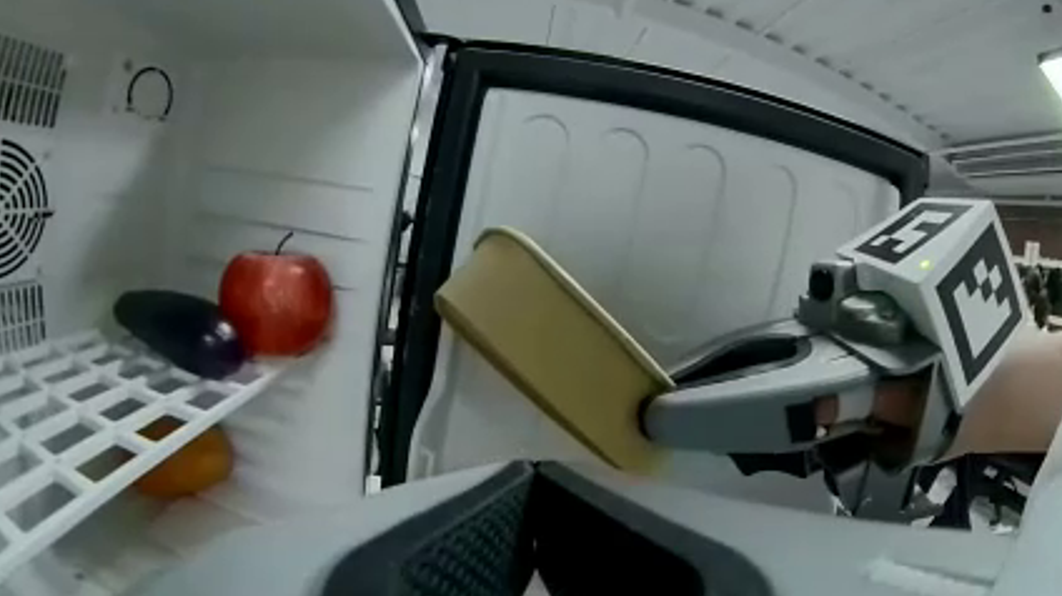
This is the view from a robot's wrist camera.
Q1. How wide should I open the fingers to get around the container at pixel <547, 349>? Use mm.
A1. Just about 53mm.

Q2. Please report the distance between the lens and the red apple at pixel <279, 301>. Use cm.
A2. Depth: 21.4cm.

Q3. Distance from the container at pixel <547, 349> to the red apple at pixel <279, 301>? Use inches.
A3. approx 6.8in

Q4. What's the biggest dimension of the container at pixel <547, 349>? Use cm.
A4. Roughly 11.1cm at its longest.

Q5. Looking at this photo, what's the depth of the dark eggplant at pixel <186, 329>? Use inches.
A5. The depth is 6.8in.

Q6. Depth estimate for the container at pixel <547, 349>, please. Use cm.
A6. The camera is 17.0cm from the container at pixel <547, 349>.

